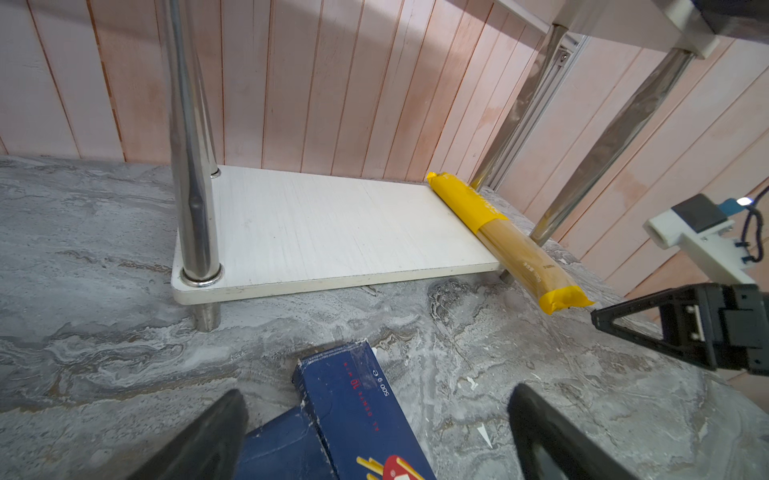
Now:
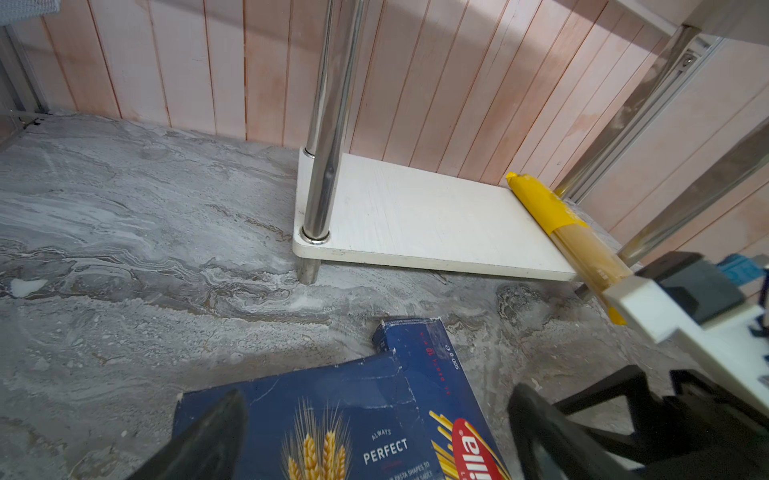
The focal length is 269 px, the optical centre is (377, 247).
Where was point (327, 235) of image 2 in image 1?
[218, 272]
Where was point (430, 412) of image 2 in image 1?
[358, 458]
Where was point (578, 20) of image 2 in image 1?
[470, 20]
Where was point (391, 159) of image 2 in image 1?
[311, 167]
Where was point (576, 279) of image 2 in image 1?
[499, 268]
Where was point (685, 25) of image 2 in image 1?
[555, 24]
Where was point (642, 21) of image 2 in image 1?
[524, 22]
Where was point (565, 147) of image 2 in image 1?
[478, 140]
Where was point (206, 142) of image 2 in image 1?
[60, 170]
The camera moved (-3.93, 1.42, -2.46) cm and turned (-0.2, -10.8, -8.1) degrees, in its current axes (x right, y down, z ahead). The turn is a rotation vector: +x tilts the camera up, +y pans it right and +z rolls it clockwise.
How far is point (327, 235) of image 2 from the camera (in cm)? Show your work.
Same point in image 1: (218, 272)
Lens distortion: small
Without the rotation = (218, 272) rotated by (0.2, 10.8, 8.1) degrees = (278, 252)
Disparity in x = 278 - 327 = -49 px
Pixels from centre = 278 - 377 = -99 px
Depth = (focal length · move right - pixels from centre · move ahead) / disparity = (269 · (-3.93) - (-99) · (-2.46)) / (-49) = (-1057.17 - 243.54) / (-49) = -1300.71 / (-49) = 26.5 cm
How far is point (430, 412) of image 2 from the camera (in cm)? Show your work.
Same point in image 1: (358, 458)
Lens distortion: small, but non-square pixels can throw off triangulation
Depth by eye ≈ 21.4 cm
